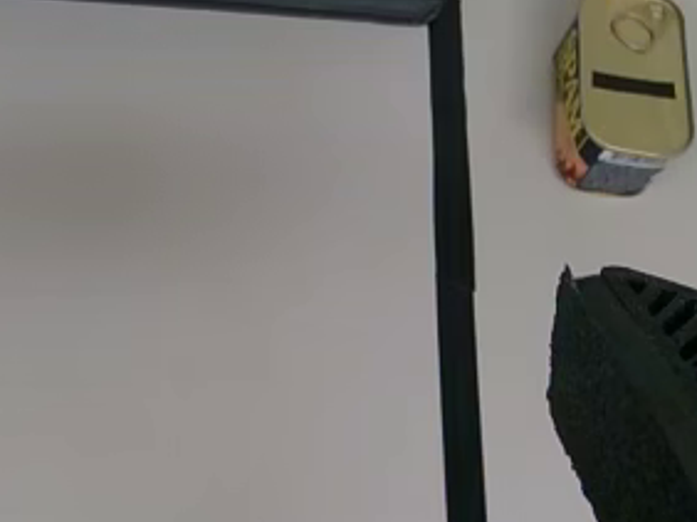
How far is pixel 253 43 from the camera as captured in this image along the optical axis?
0.524 m

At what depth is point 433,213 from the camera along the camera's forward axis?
494 millimetres

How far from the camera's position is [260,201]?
1.592ft

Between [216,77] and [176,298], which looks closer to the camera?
[176,298]

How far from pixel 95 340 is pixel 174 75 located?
0.152 meters

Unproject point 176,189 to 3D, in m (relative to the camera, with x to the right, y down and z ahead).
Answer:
(-0.086, -0.036, 0.482)

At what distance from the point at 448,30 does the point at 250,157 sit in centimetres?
13.9

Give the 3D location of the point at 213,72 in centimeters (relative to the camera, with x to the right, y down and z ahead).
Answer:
(-7.2, -10.0, 51.3)

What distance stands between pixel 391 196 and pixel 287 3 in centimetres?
12.5

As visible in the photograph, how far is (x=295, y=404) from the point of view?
0.445m

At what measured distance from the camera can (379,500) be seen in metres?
0.432

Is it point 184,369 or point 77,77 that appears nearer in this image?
point 184,369

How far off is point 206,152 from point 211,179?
0.053 feet

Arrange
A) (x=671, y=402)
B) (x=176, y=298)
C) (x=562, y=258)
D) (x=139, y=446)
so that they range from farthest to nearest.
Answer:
(x=562, y=258), (x=176, y=298), (x=139, y=446), (x=671, y=402)

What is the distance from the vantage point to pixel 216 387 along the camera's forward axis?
0.443 meters

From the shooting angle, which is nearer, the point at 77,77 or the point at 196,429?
the point at 196,429

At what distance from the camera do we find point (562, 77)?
515 millimetres

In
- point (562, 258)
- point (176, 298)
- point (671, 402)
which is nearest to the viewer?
point (671, 402)

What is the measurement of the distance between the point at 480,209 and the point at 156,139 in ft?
0.554

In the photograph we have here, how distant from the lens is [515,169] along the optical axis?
0.512 m

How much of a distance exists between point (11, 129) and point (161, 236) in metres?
0.098

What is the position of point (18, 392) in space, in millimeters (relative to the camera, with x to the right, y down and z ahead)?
(-149, 59, 430)

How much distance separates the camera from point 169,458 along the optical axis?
1.402 feet
